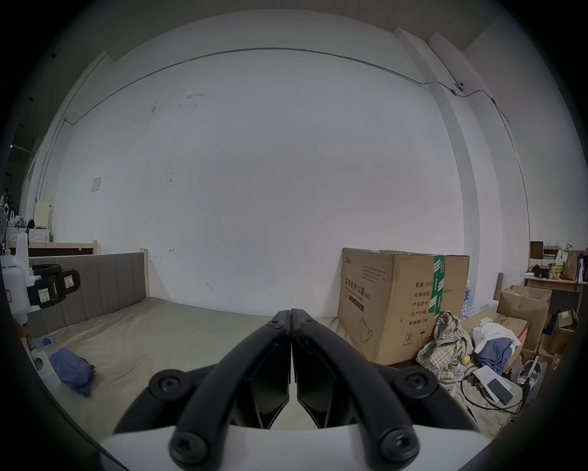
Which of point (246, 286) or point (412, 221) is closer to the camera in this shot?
point (246, 286)

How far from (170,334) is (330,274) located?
41.21 inches

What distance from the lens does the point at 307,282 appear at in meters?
1.153

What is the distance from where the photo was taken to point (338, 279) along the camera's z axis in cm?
116.5

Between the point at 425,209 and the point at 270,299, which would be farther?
the point at 425,209

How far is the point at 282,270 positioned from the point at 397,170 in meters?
1.204

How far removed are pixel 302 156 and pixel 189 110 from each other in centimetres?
117.1

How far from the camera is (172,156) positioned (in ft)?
3.681

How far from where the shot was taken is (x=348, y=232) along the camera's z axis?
117.6 centimetres

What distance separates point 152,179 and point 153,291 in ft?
3.074

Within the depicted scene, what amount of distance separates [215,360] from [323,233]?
3.168 feet

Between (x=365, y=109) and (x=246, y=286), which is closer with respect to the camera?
(x=246, y=286)

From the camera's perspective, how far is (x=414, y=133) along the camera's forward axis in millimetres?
1236

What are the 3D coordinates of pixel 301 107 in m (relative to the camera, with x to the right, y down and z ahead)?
(0.061, -1.062, 1.187)

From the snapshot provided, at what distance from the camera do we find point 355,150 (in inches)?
47.07

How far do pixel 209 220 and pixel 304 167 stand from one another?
763 millimetres

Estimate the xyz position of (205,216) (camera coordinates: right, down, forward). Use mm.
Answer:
(-626, -135, 1127)

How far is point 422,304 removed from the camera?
0.559 m

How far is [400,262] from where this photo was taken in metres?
0.565

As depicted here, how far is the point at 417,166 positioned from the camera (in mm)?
1225

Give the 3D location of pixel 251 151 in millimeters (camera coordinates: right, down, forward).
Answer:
(-309, -620, 1157)
